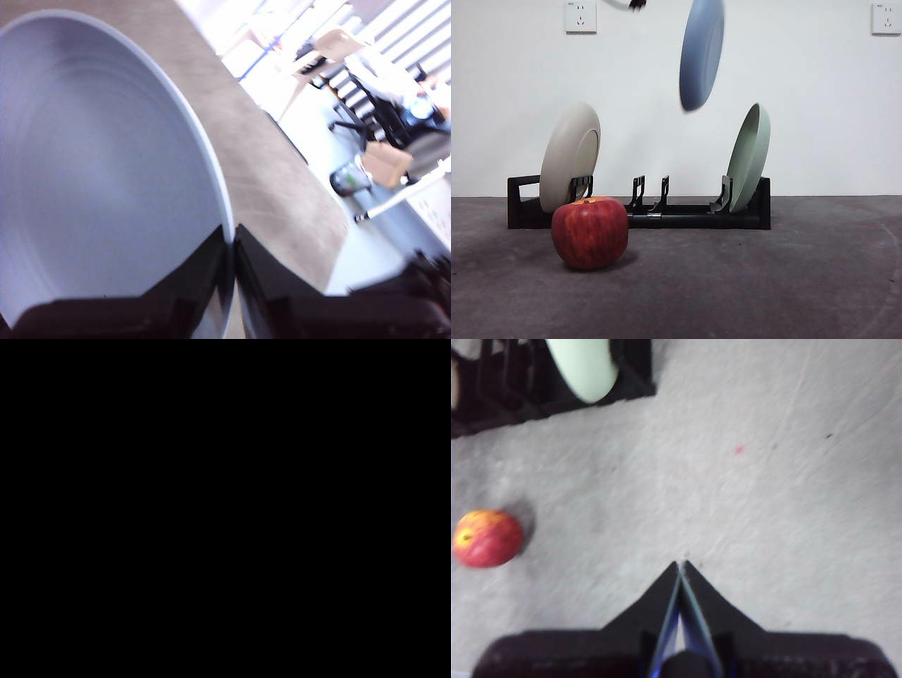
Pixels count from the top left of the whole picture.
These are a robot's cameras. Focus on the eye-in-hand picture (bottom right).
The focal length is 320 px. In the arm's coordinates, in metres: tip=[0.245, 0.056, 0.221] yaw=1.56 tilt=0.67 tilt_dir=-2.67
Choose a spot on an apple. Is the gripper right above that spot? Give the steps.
Apple: pixel (489, 539)
Spot straight below the gripper: (750, 575)
Error right in the picture ≈ -0.301 m
Error up in the picture ≈ 0.038 m
Picture right, in the arm's axes = (cos(yaw), sin(yaw)) = (cos(1.56), sin(1.56)) = (0.011, 1.000)
Picture up, in the arm's axes = (-sin(yaw), cos(yaw)) = (-1.000, 0.011)
Move = error right · picture right + error up · picture up = -0.301 · (0.011, 1.000) + 0.038 · (-1.000, 0.011) = (-0.041, -0.301) m
Target = tip + move = (0.245, 0.056) + (-0.041, -0.301) = (0.204, -0.245) m
Length of the move = √((-0.041)² + (-0.301)²) = 0.304 m
Lined up (within 0.02 m)? 0.304 ≥ 0.02, so no
